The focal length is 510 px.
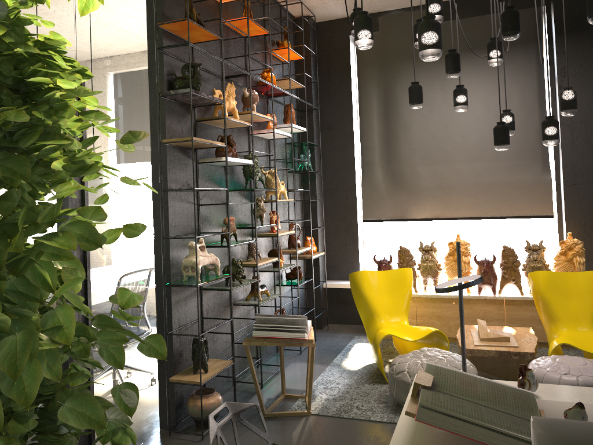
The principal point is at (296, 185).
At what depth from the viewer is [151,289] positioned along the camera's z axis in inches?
141

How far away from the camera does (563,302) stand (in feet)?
14.8

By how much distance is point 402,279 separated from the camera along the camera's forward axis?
510 centimetres

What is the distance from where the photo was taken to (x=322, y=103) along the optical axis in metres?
6.70

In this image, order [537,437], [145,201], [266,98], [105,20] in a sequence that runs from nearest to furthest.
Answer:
[537,437] < [105,20] < [145,201] < [266,98]

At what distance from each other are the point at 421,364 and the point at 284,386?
116cm

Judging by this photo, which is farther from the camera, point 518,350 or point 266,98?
point 266,98

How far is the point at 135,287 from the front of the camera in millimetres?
3422

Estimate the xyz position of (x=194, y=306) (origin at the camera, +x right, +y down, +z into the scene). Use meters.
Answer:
(-0.79, 0.94, 3.97)

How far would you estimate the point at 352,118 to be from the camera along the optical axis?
21.5 feet

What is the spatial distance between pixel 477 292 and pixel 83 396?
530cm

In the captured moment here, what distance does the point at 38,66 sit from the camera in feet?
3.30

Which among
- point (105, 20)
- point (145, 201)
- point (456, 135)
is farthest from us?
point (456, 135)

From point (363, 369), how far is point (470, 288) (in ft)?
5.67

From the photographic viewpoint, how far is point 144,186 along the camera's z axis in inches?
140

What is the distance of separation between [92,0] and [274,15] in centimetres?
488

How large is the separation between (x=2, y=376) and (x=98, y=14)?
9.42ft

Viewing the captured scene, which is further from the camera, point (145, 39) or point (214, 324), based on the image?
point (214, 324)

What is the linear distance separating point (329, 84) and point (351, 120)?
56 centimetres

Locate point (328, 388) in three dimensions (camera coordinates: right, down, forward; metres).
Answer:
(0.27, 1.72, 4.35)

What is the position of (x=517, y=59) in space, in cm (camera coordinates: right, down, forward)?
(254, -144, 590)

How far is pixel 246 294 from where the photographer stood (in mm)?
4839

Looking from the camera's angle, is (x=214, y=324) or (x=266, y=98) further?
(x=266, y=98)
